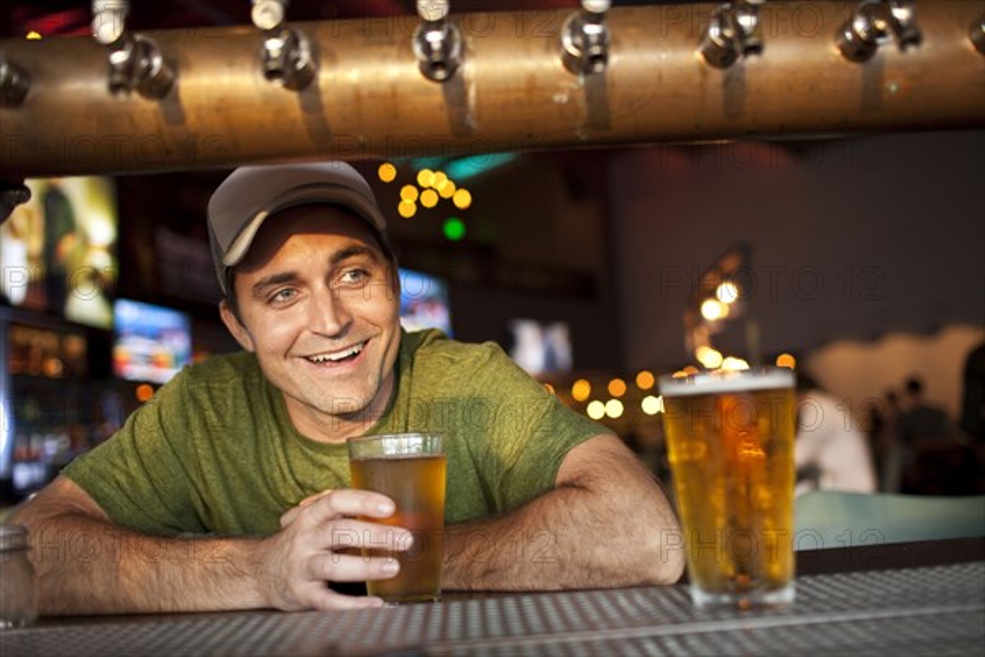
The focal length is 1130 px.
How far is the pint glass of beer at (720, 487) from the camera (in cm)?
78.3
